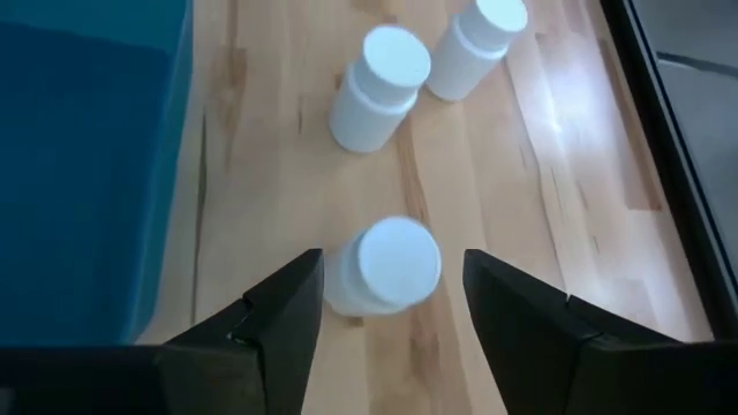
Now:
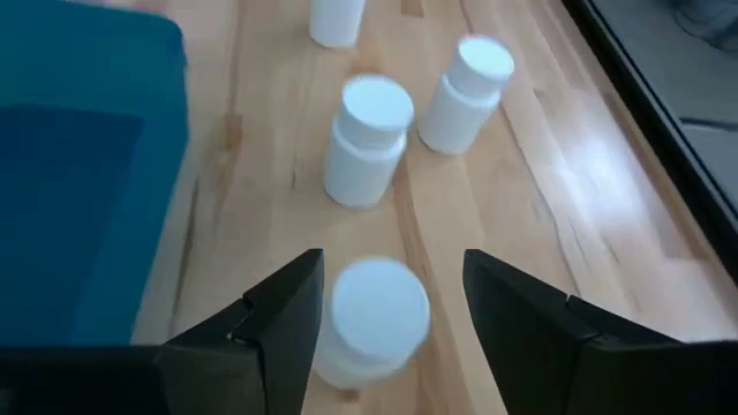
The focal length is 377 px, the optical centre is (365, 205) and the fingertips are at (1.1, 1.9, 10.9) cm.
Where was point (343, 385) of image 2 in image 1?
[351, 314]
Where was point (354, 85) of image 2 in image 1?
[374, 36]
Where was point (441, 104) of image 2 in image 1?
[449, 51]
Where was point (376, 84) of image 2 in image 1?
[395, 36]
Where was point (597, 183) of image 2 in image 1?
[580, 130]
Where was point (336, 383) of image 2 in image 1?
[345, 314]
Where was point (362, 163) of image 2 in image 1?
[375, 115]
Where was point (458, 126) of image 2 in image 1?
[463, 75]
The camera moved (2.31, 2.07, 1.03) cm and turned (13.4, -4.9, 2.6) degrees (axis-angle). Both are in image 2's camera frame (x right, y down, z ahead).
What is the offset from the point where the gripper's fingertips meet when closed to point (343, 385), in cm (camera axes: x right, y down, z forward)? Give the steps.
Same point in image 1: (351, 314)
Lens distortion: small
Corrected for the turn = (351, 314) rotated by (-13.4, 4.9, -2.6) degrees = (391, 419)
Shift in x = 391 − 343 = 48 px
Pixels from centre = 391 − 365 = 26 px
Depth = (focal length × move right − pixels from centre × move ahead) ÷ shift = (377 × 2.31 − 26 × 1.03) ÷ 48 = (870.87 − 26.78) ÷ 48 = 844.09 ÷ 48 = 17.6 cm
Right of the camera = (x − centre x) × depth ÷ focal length = (343 − 365) × 17.6 ÷ 377 = -1.0 cm
Down from the camera = (y − centre y) × depth ÷ focal length = (385 − 205) × 17.6 ÷ 377 = 8.4 cm
From the fingertips = (right, down, depth) − fingertips = (-1.0, 8.4, 17.6) − (1.1, 1.9, 10.9) = (-2.1, 6.5, 6.7) cm
Between the fingers? no
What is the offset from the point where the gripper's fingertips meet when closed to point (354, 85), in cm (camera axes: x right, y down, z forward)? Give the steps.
Same point in image 1: (374, 36)
Lens distortion: small
Corrected for the turn = (374, 36) rotated by (-13.4, 4.9, -2.6) degrees = (399, 132)
Shift in y = 132 − 85 = 47 px
Pixels from centre = 132 − 205 = -73 px
Depth = (focal length × move down − pixels from centre × move ahead) ÷ shift = (377 × 2.07 − (-73) × 1.03) ÷ 47 = (780.39 − (-75.19)) ÷ 47 = 855.58 ÷ 47 = 18.2 cm
Right of the camera = (x − centre x) × depth ÷ focal length = (354 − 365) × 18.2 ÷ 377 = -0.5 cm
Down from the camera = (y − centre y) × depth ÷ focal length = (85 − 205) × 18.2 ÷ 377 = -5.8 cm
From the fingertips = (right, down, depth) − fingertips = (-0.5, -5.8, 18.2) − (1.1, 1.9, 10.9) = (-1.6, -7.7, 7.3) cm
Between the fingers? no
